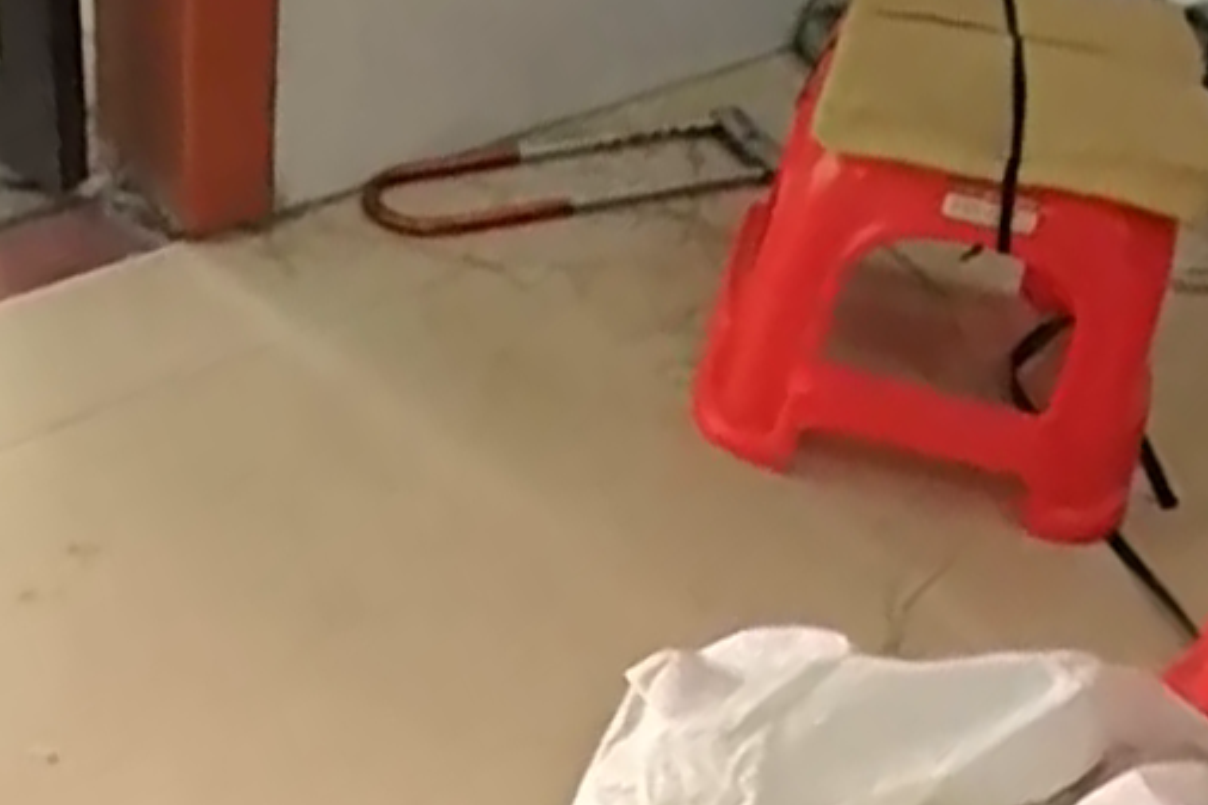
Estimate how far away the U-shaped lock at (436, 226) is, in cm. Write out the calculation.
Edges: (362, 210), (776, 140)
Real size ≈ 36.8 cm
Size in the image = √((776 - 362)² + (210 - 140)²) = 420 px
Focal length ≈ 1630 px
Distance from the camera = focal length × real size / size in the image = 1630 × 36.8 / 420 = 142.8 cm
